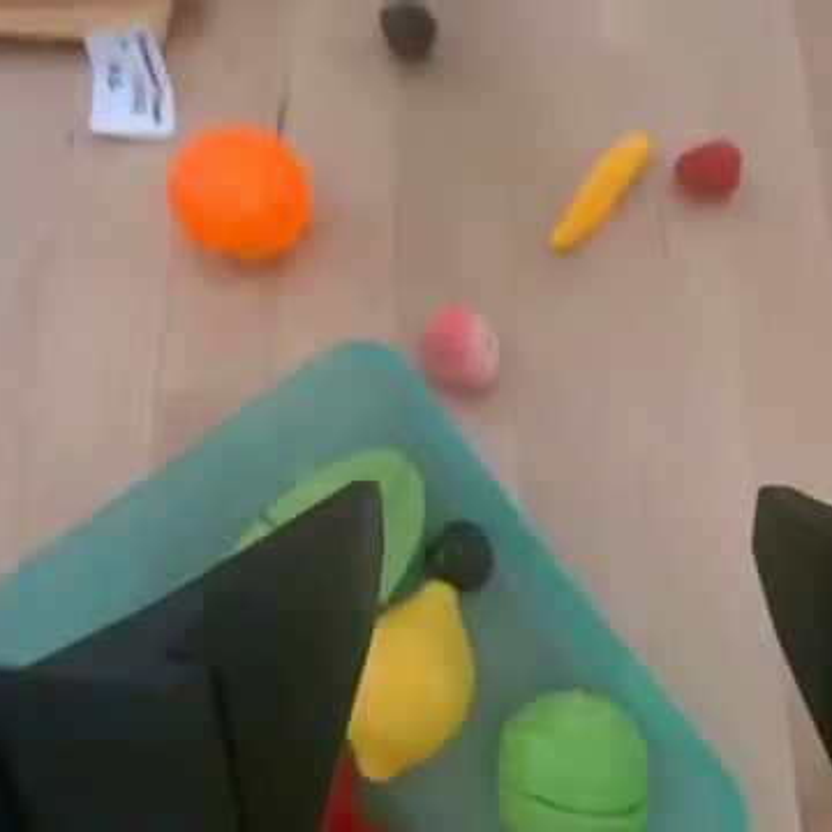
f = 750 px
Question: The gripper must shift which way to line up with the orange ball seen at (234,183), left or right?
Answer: left

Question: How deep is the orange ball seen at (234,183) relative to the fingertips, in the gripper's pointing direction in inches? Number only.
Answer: 8

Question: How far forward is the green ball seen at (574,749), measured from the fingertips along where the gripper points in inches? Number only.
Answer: 3

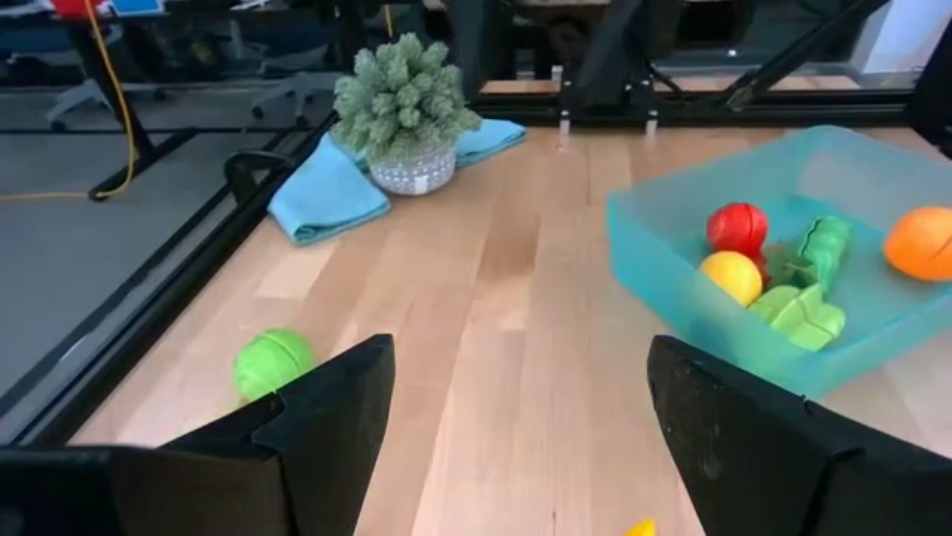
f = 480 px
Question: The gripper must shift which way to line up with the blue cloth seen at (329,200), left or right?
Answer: left

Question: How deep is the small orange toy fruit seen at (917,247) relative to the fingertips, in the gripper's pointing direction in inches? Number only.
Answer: 9

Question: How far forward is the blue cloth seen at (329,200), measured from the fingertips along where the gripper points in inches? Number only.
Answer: 15

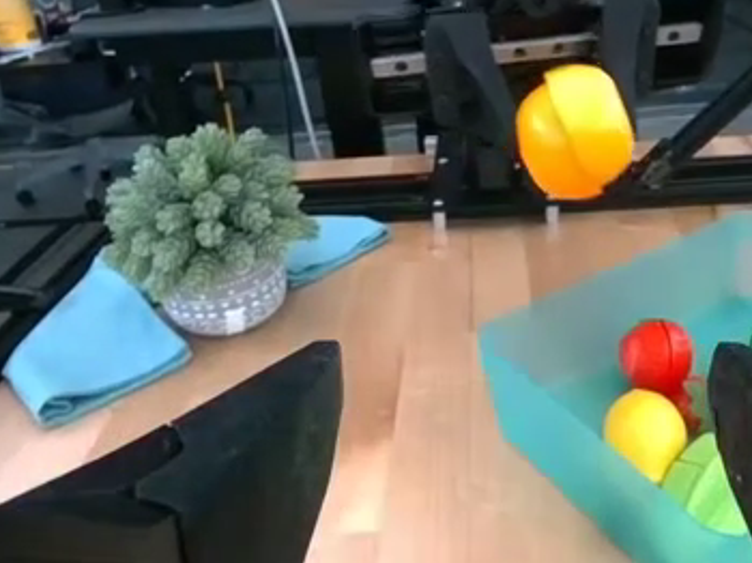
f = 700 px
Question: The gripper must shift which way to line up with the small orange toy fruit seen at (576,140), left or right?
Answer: right

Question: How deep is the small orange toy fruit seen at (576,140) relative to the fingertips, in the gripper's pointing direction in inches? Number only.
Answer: 8

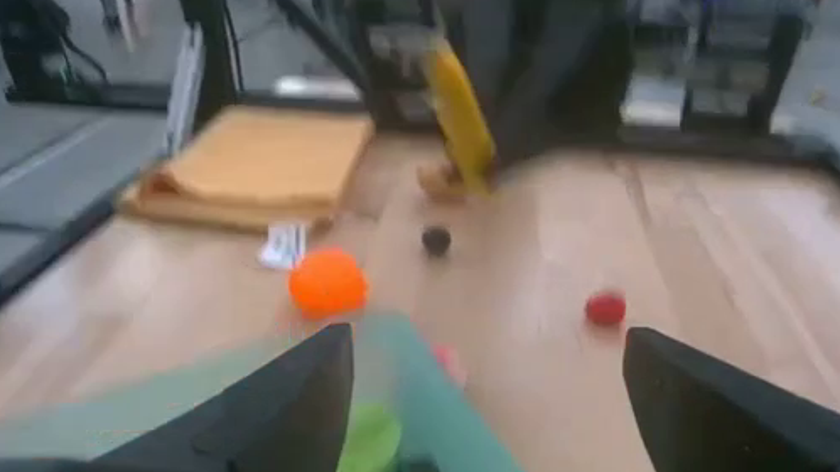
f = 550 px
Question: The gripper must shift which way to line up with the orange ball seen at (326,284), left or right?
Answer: left

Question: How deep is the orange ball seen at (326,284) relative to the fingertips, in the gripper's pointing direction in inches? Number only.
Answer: 9

